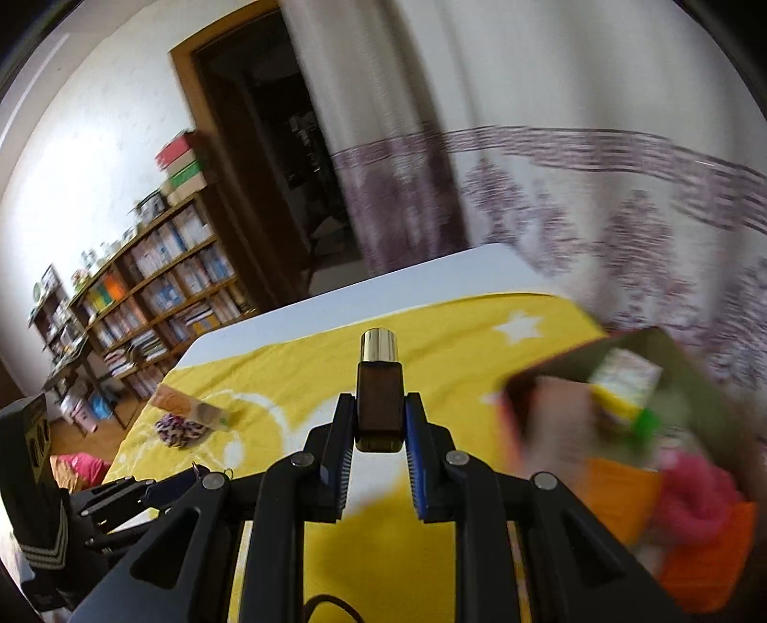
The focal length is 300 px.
Teleop here, how wide is the dark bottle so I can set the jaws? A rough figure will do.
Approximately 0.02 m.

